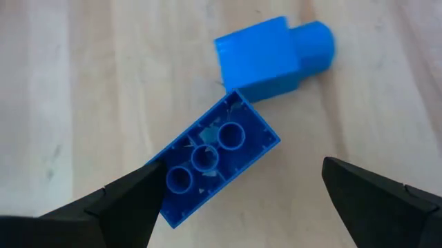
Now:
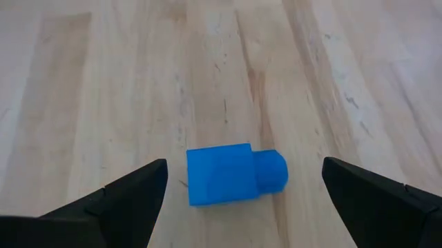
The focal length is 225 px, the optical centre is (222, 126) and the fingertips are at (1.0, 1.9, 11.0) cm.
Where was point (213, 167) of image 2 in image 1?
[244, 50]
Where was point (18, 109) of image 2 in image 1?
[66, 44]
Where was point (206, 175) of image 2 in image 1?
[237, 59]
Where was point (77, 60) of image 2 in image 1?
out of view
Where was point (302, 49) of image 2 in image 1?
out of view
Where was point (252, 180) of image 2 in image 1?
[292, 56]
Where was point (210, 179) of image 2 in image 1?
[243, 62]
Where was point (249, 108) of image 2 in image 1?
out of view
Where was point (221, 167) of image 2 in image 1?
[253, 48]
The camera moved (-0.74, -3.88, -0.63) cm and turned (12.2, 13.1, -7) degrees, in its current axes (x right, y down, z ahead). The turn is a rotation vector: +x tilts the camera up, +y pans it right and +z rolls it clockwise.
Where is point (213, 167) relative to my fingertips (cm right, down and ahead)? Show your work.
Same point in image 1: (244, 50)
Lens distortion: small
With the camera's turn undone = (244, 50) rotated by (-12.2, -13.1, 7) degrees = (198, 101)
Disparity in y = 101 − 167 = -66 px
Pixels from centre = 101 − 126 = -25 px
Depth = (focal length × move down − pixels from centre × move ahead) / disparity = (225 × (-3.88) − (-25) × (-0.63)) / (-66) = (-873 − 15.75) / (-66) = -888.75 / (-66) = 13.5 cm
Right of the camera = (x − centre x) × depth / focal length = (213 − 222) × 13.5 / 225 = -0.5 cm
Down from the camera = (y − centre y) × depth / focal length = (167 − 126) × 13.5 / 225 = 2.5 cm
Offset = (right, down, depth) − fingertips = (-0.5, 2.5, 13.5) − (1.0, 1.9, 11.0) = (-1.5, 0.6, 2.5) cm
Between the fingers? no
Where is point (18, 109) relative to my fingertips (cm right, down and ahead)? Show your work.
Same point in image 1: (66, 44)
Lens distortion: small
With the camera's turn undone = (66, 44) rotated by (-12.2, -13.1, 7) degrees = (0, 60)
Disparity in y = 60 − 109 = -49 px
Pixels from centre = 60 − 126 = -66 px
Depth = (focal length × move down − pixels from centre × move ahead) / disparity = (225 × (-3.88) − (-66) × (-0.63)) / (-49) = (-873 − 41.58) / (-49) = -914.58 / (-49) = 18.7 cm
Right of the camera ≈ -17.2 cm
Down from the camera ≈ -1.4 cm
Offset = (right, down, depth) − fingertips = (-17.2, -1.4, 18.7) − (1.0, 1.9, 11.0) = (-18.2, -3.3, 7.7) cm
Between the fingers? no
